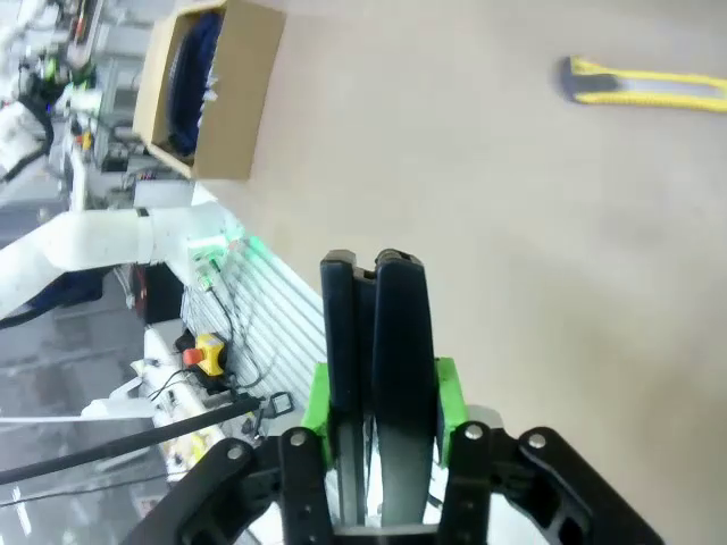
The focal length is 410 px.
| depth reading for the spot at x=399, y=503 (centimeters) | 13.3 |
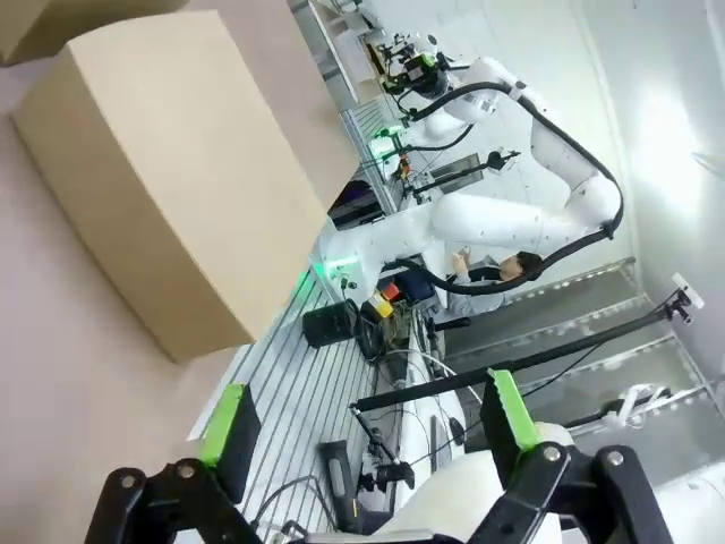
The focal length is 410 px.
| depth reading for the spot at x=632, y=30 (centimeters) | 223.1 |
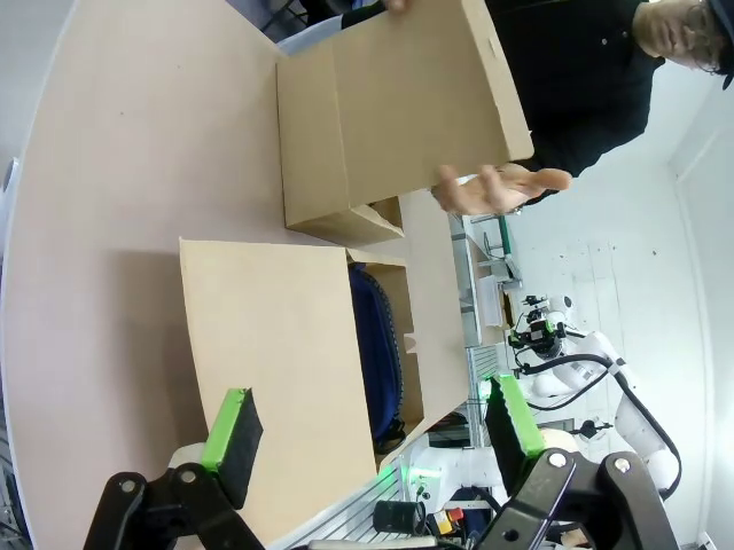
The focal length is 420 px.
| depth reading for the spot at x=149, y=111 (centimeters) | 30.9 |
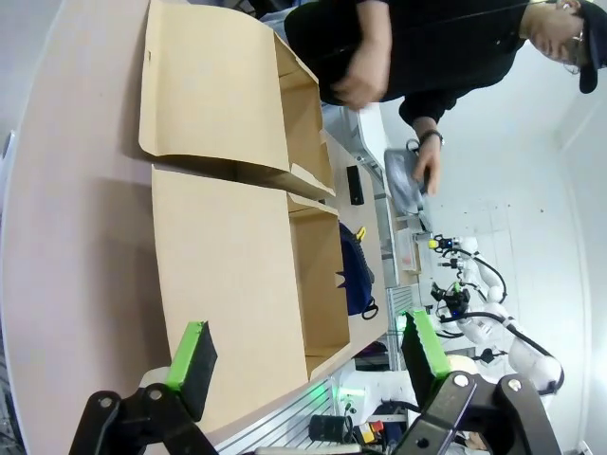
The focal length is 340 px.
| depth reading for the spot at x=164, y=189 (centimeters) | 27.1 |
